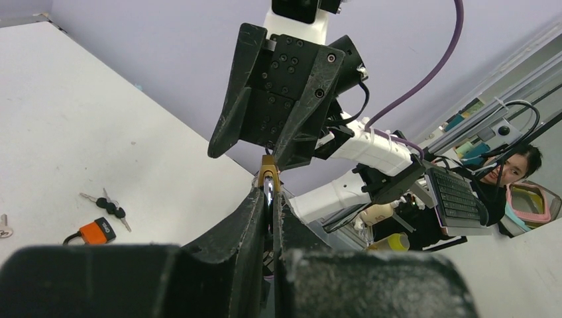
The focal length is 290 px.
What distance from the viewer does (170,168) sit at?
70.9 cm

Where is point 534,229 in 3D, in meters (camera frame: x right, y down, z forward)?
(1.901, 0.500, 2.113)

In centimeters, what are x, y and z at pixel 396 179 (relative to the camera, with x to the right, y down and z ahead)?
(21.6, 3.1, 52.7)

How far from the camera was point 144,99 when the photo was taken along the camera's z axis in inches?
31.27

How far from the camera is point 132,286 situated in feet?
0.102

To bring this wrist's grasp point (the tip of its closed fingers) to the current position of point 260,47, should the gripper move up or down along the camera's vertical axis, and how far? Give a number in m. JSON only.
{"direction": "up", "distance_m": 0.111}

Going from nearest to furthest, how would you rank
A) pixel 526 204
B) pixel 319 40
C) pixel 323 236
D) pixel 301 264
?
pixel 301 264, pixel 319 40, pixel 323 236, pixel 526 204

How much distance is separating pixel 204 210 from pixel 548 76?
0.820 meters

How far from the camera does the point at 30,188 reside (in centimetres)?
48.8

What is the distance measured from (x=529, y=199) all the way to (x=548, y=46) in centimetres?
226.0

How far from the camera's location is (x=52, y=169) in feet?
1.731

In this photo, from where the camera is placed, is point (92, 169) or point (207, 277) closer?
point (207, 277)

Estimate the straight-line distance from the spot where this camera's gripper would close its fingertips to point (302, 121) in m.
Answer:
0.083

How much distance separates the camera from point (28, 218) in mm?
459

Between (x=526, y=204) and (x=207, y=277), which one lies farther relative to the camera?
(x=526, y=204)

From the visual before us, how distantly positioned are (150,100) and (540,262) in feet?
8.531

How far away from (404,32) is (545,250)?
7.283 ft

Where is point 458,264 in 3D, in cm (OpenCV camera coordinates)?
(150.2, 85.3, 238.6)

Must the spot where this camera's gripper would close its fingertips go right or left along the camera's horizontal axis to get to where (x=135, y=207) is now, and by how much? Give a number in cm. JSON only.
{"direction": "left", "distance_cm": 29.2}

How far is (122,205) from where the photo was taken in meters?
0.572

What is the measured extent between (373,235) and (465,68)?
0.743 m

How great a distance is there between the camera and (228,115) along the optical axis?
0.693 ft

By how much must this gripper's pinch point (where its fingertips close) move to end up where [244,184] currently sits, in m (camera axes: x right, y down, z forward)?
(-0.097, 0.048, 0.698)

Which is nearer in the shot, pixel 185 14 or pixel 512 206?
pixel 185 14

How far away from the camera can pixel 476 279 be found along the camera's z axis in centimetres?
219.8

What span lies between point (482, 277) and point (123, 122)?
2627 mm

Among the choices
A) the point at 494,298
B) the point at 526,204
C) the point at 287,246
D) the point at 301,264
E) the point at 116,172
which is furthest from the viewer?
the point at 526,204
